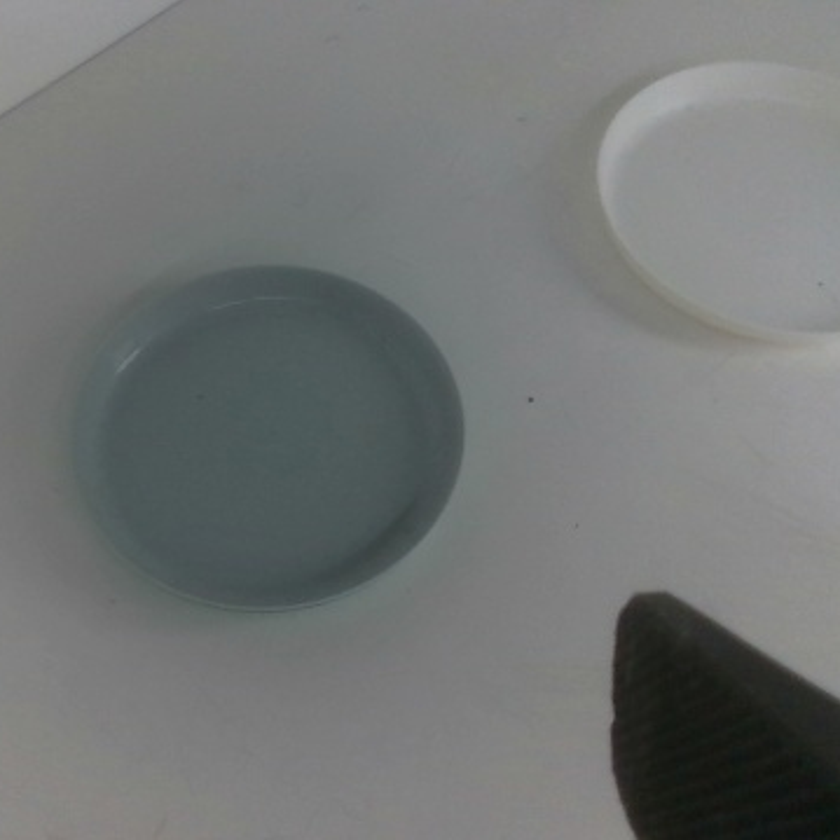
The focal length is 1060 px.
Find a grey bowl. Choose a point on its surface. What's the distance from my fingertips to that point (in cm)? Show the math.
Where the fingertips would meet: pixel (309, 678), depth ≈ 11.9 cm
Grey bowl: pixel (270, 436), depth ≈ 52.8 cm
Ahead = object depth - fingertip depth = 52.8 - 11.9 = 40.9 cm
Right of the fingertips ≈ -0.7 cm
Down from the fingertips ≈ -2.3 cm
Straight-line distance = √(ahead² + right² + down²) = √(40.9² + (-0.7)² + (-2.3)²) = 41.0 cm
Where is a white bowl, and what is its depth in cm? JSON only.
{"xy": [782, 197], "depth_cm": 59.0}
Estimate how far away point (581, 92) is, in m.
0.650
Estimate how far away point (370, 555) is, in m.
0.488
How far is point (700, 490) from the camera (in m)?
0.497
